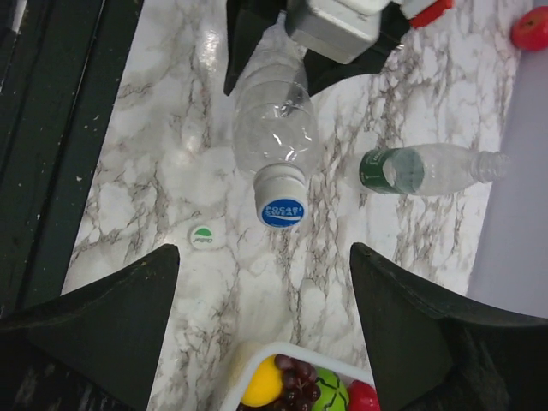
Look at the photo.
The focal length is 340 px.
- Please compare the point at (179, 390) and the point at (362, 124) and say which is nearer to the camera.
(1) the point at (362, 124)
(2) the point at (179, 390)
- (2)
- Please compare the point at (204, 183) and the point at (358, 126) and say which is nearer to the camera.
(1) the point at (204, 183)
(2) the point at (358, 126)
- (1)
- Please compare the point at (414, 191) and the point at (349, 109) and say which is nearer to the camera.
(1) the point at (414, 191)
(2) the point at (349, 109)
- (1)
- Distance between the point at (358, 126) and the point at (414, 191) please
(1) 3.8 cm
(2) 16.8 cm
(3) 8.0 cm
- (2)
- The point at (11, 241) is how far from the point at (349, 109)?
(1) 46.8 cm
(2) 30.0 cm
- (1)
- How far is the point at (204, 183) located from the point at (179, 390)?
(1) 51.2 cm
(2) 14.4 cm
(3) 27.2 cm
(4) 96.4 cm
- (3)
